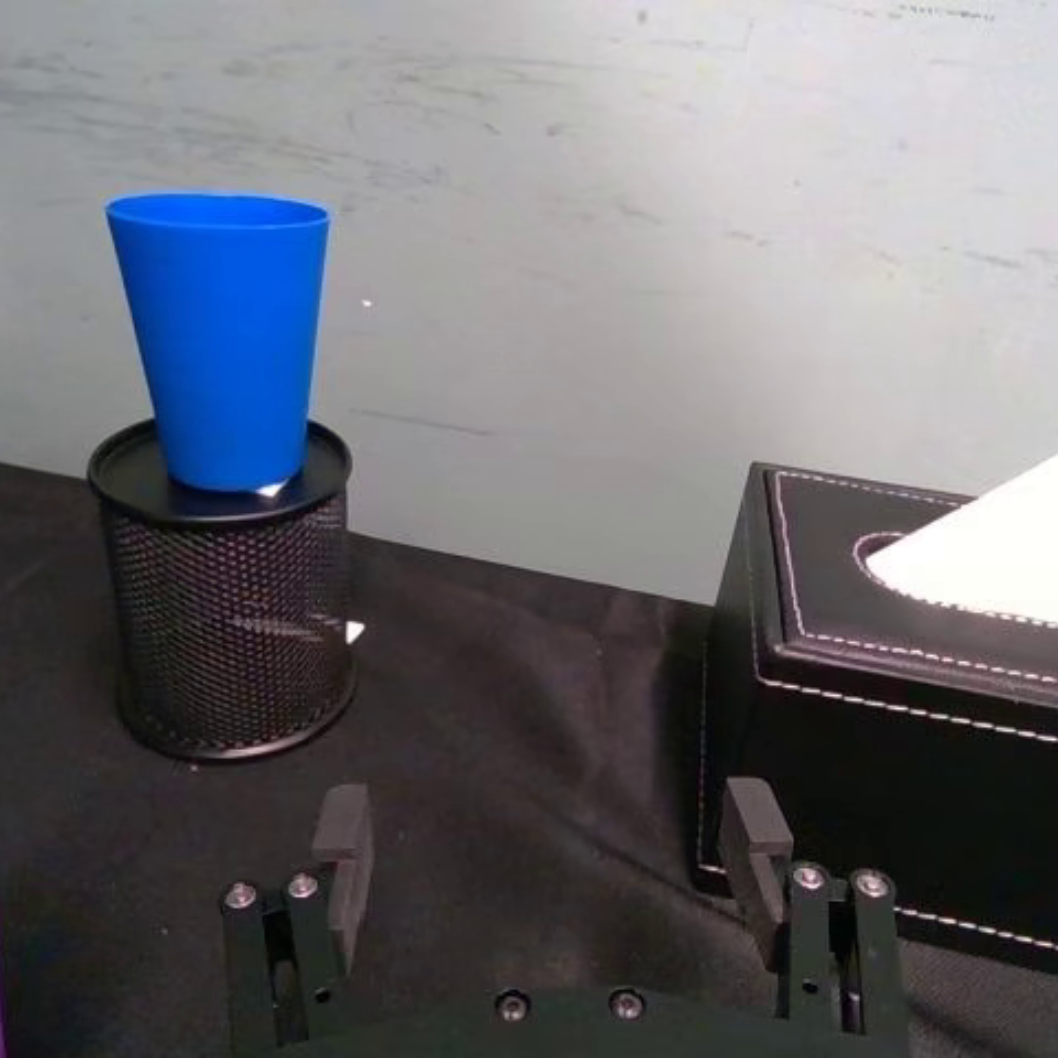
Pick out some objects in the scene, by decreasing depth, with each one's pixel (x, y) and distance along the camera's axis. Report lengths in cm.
black mesh pen holder: [230, 609], 26.8 cm
blue cup: [223, 292], 23.3 cm

